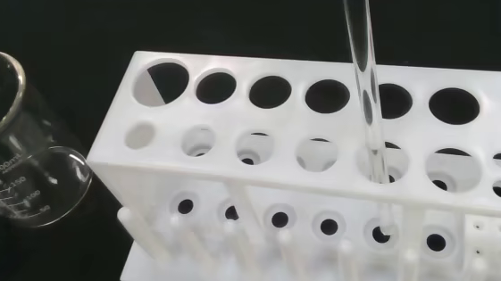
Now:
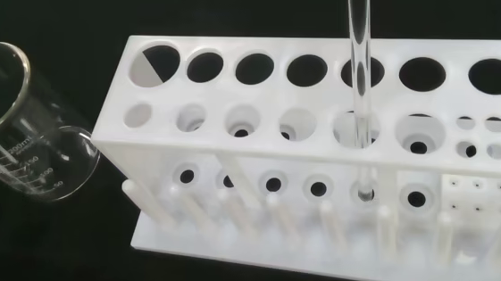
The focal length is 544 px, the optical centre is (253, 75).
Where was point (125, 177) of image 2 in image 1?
[120, 205]
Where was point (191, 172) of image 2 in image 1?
[190, 202]
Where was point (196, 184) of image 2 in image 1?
[195, 215]
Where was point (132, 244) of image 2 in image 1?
[122, 279]
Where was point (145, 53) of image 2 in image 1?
[150, 70]
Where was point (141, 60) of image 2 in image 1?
[146, 77]
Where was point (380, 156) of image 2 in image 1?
[408, 192]
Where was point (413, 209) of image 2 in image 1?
[432, 253]
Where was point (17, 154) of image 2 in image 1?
[3, 174]
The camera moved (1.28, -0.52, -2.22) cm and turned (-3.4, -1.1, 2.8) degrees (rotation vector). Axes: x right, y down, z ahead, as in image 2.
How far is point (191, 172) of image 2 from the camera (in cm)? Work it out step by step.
Same point in image 1: (190, 202)
Lens distortion: small
With the camera's turn undone = (190, 202) rotated by (3.4, 1.1, -2.8) degrees = (207, 171)
Shift in x = 207 - 191 = 16 px
Pixels from centre = 207 - 253 = -46 px
Depth = (focal length * move right - pixels from centre * move ahead) / shift = (544 * 1.28 - (-46) * (-2.22)) / 16 = (696.32 - 102.12) / 16 = 594.2 / 16 = 37.1 cm
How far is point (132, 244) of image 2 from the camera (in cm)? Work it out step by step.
Same point in image 1: (122, 279)
Lens distortion: small
With the camera's turn undone = (122, 279) rotated by (3.4, 1.1, -2.8) degrees = (145, 248)
Shift in x = 145 - 132 = 13 px
Pixels from centre = 145 - 253 = -108 px
Depth = (focal length * move right - pixels from centre * move ahead) / shift = (544 * 1.28 - (-108) * (-2.22)) / 13 = (696.32 - 239.76) / 13 = 456.56 / 13 = 35.1 cm
